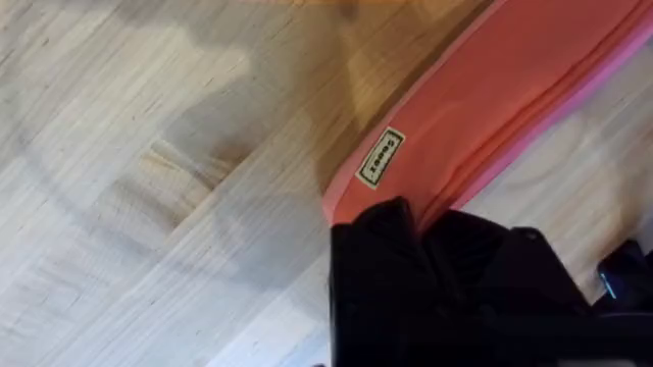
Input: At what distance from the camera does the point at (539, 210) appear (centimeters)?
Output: around 32.1 cm
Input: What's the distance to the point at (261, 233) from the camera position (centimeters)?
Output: around 26.1 cm
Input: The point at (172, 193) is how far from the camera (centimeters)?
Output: around 23.6 cm
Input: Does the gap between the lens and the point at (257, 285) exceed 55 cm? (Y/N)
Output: N
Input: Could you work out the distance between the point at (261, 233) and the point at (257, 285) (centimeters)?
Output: around 4.2 cm
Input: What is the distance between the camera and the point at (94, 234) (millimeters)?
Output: around 232 mm
